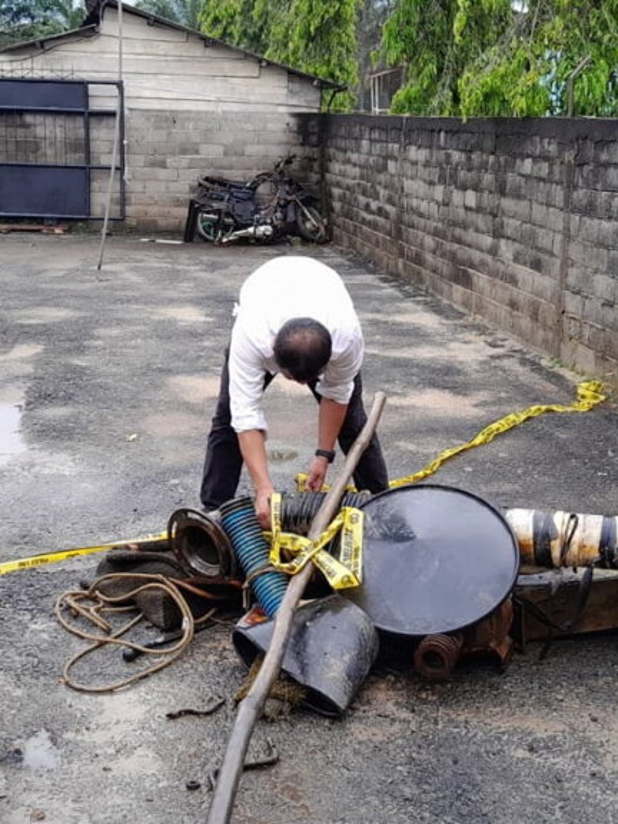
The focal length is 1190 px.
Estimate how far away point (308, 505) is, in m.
4.164
